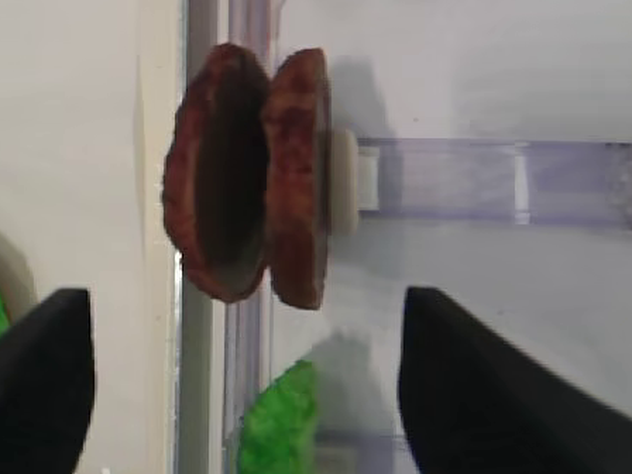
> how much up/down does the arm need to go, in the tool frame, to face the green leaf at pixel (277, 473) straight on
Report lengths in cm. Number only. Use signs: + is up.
-14.2
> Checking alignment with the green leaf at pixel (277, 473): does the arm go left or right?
right
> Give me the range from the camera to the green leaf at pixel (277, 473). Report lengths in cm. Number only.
28.1
